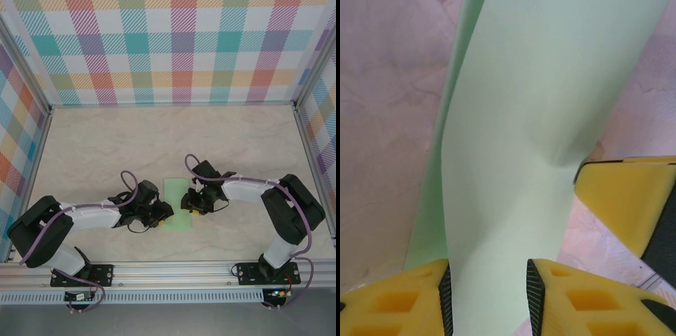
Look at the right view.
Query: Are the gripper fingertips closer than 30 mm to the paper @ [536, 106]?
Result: No.
